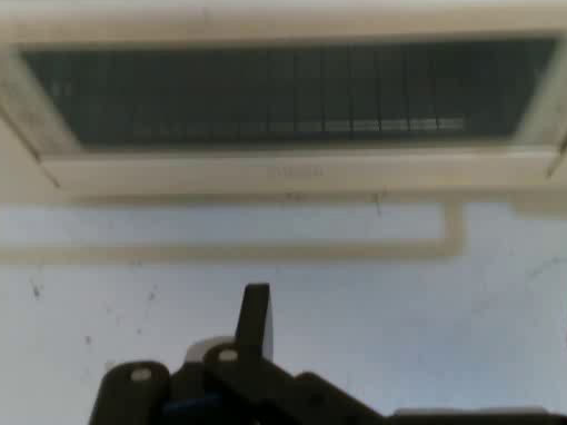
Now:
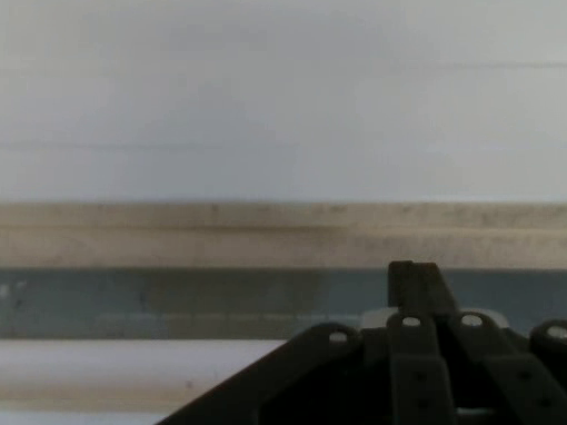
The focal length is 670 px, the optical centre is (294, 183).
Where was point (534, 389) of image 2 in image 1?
on the gripper
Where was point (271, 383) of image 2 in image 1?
on the gripper
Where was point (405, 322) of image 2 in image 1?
on the gripper
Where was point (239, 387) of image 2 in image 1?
on the gripper
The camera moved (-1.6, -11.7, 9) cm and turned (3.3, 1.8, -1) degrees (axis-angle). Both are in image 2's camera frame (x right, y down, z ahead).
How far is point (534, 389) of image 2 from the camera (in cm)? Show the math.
In image 1: it moves with the camera, so can't triangulate
Depth by eye: about 10.5 cm
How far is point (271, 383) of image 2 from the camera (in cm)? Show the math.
In image 1: it moves with the camera, so can't triangulate
Depth by eye: about 11.6 cm
